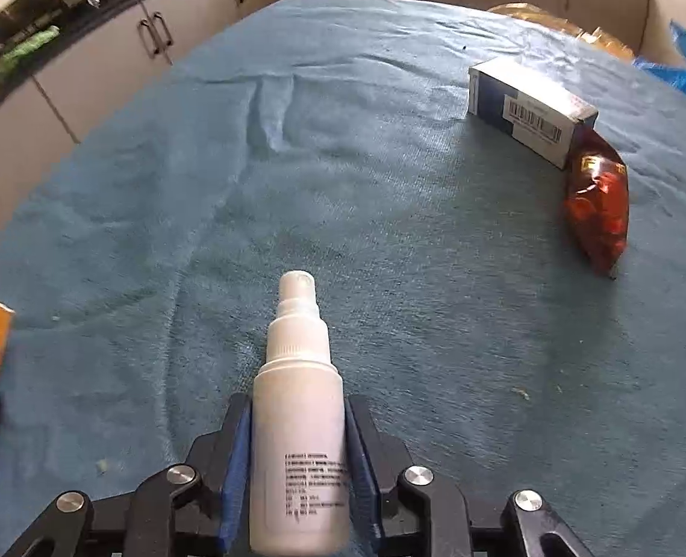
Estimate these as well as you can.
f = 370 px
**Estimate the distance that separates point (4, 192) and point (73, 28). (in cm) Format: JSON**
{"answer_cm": 46.1}

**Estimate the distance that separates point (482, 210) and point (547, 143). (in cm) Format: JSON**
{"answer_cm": 6.7}

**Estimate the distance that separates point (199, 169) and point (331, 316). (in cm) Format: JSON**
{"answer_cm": 13.4}

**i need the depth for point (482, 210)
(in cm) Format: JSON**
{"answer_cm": 17.3}

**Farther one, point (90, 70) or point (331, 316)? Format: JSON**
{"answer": "point (90, 70)"}

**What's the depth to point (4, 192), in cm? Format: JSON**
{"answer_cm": 57.7}

